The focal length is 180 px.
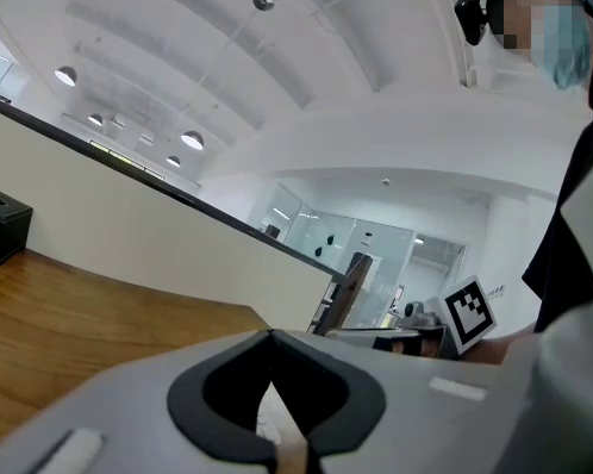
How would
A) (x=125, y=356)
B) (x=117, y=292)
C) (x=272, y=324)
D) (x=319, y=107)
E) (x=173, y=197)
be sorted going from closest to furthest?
(x=125, y=356) < (x=117, y=292) < (x=173, y=197) < (x=272, y=324) < (x=319, y=107)

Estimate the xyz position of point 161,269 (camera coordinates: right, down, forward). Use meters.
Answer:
(-0.355, 0.086, 0.392)

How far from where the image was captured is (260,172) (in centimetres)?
319.2

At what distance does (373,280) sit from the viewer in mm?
3240

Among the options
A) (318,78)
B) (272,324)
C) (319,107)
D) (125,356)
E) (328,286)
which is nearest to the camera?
(125,356)

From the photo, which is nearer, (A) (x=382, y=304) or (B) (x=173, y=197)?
(B) (x=173, y=197)

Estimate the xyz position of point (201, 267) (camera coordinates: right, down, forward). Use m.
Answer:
(-0.276, 0.089, 0.477)

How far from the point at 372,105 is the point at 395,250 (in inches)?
95.22

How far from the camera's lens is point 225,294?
55.4cm

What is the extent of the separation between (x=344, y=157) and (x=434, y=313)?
227.2 centimetres

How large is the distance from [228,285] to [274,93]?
3556mm

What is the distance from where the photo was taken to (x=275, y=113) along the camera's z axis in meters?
3.206

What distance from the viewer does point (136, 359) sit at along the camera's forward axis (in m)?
0.173

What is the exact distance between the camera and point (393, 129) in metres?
1.808

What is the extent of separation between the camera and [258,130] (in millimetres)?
3728

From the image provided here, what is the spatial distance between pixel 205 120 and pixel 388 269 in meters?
5.077

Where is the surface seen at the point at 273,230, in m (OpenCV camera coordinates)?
(-0.334, -0.097, 2.577)

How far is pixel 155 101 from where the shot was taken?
9.108ft

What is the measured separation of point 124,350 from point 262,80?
3759mm

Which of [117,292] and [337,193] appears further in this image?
[337,193]

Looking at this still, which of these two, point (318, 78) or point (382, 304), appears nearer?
point (318, 78)

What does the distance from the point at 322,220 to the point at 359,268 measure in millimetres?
2880

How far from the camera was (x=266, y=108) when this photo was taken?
3119 millimetres
